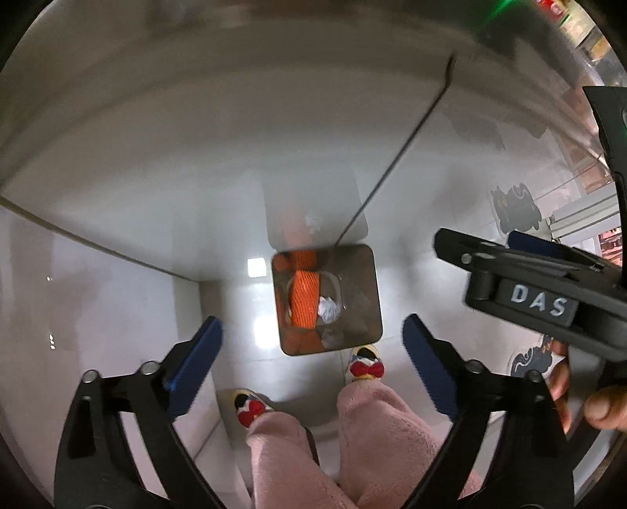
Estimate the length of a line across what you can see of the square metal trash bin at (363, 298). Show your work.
Actual size ≈ 19.4 cm
Edge pixels: (275, 305), (378, 294)
Size in pixels = √((378 - 275)² + (305 - 294)²) = 104 px
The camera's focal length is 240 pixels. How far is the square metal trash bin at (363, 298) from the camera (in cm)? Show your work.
Distance from the camera = focal length · actual size / size in pixels = 240 · 19.4 / 104 = 44.8 cm
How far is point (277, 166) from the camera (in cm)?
17.4
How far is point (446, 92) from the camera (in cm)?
10.5
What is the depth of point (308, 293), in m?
0.436
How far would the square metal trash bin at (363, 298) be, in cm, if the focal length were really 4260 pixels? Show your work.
Distance from the camera = focal length · actual size / size in pixels = 4260 · 19.4 / 104 = 794.7 cm
